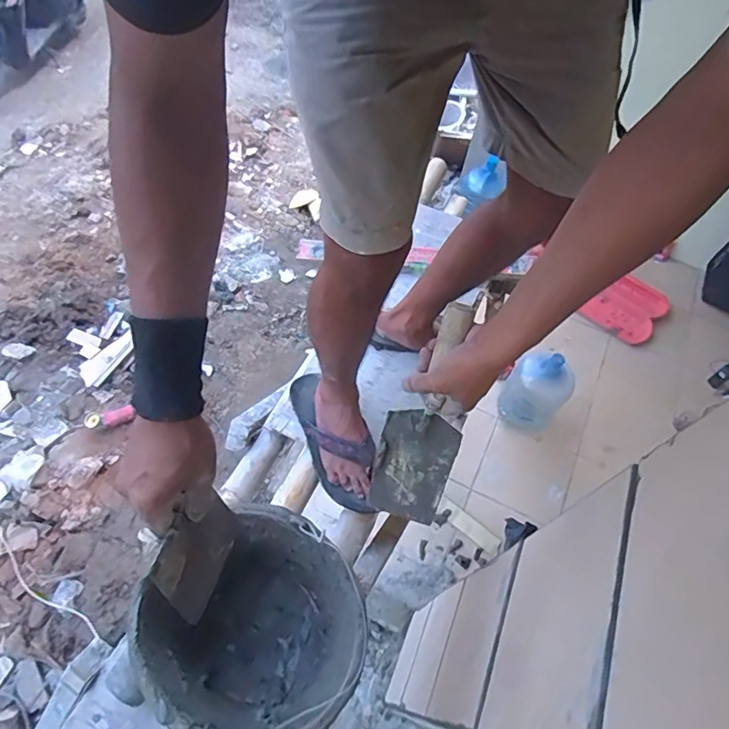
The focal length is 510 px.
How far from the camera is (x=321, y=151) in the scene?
1.533 ft

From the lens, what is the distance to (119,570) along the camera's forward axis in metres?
2.03

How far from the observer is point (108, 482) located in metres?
2.23

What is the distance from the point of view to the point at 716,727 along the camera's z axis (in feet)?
1.15

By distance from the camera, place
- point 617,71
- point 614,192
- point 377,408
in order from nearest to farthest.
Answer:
1. point 614,192
2. point 617,71
3. point 377,408

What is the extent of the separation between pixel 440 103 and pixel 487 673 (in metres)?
0.88

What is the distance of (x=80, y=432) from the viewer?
2321 millimetres

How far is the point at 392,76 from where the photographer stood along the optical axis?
455 mm

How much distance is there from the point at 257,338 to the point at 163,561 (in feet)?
7.68

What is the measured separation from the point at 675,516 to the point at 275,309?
2.59m

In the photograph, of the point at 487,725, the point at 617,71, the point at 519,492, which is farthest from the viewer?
the point at 519,492

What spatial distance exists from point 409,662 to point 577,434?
137.3 centimetres

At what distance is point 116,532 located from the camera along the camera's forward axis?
2116mm

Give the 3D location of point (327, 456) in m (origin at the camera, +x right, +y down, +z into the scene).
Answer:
(-0.067, 0.164, 0.914)

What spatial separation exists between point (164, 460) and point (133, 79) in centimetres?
29.0

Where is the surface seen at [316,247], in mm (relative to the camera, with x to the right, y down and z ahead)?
(-111, -273, 1168)

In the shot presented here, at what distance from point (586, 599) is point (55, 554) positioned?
2112 mm

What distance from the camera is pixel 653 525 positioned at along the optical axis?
502mm

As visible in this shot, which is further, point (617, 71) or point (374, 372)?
point (374, 372)

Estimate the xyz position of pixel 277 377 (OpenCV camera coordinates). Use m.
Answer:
(-0.442, 0.065, 2.589)

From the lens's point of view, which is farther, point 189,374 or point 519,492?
point 519,492

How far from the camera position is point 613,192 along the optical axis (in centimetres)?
40.9

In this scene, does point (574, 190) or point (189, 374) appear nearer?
point (189, 374)
